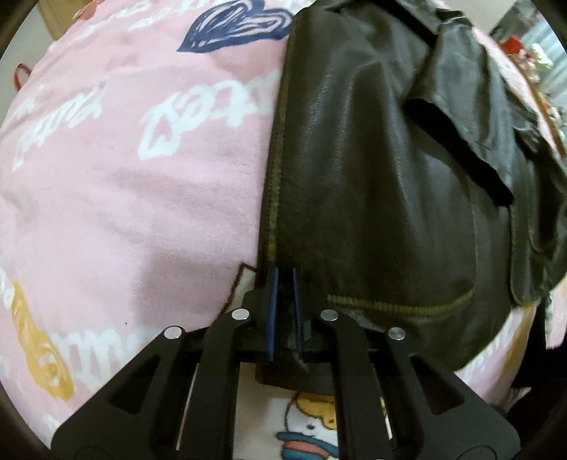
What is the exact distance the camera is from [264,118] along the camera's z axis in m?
0.13

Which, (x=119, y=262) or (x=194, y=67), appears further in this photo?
(x=194, y=67)

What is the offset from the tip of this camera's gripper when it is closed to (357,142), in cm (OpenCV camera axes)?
(4.8, -8.5, 0.1)

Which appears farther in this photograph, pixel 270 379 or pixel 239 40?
pixel 239 40

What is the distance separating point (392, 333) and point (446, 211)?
0.12 metres

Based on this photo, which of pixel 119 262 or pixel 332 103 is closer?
pixel 119 262

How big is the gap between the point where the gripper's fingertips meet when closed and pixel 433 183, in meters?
0.13

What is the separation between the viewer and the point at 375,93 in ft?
0.45

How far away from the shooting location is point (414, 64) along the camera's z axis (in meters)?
0.16

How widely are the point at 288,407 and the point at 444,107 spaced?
246 millimetres

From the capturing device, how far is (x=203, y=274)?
11.1 cm

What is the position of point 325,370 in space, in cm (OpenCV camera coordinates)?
(2.3, 8.2, 9.6)

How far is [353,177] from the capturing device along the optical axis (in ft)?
0.42

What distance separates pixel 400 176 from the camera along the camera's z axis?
124 millimetres

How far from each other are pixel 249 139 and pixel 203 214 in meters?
0.05

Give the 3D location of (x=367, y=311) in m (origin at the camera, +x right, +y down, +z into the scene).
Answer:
(0.048, 0.053, 0.112)

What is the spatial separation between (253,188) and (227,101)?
0.222ft

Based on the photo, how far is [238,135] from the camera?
12.8 cm

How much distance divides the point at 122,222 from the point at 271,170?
9.7 centimetres

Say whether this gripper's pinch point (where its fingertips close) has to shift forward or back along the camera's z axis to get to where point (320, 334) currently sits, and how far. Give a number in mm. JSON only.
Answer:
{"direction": "back", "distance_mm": 60}

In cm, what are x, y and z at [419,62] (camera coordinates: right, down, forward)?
(15.0, -17.4, 15.8)

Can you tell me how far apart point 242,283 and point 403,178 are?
11.8 centimetres

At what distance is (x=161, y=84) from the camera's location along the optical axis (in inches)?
4.93

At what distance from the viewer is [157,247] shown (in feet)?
0.36

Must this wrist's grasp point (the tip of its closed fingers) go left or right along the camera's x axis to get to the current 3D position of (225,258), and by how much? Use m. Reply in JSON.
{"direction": "left", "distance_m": 0.032}
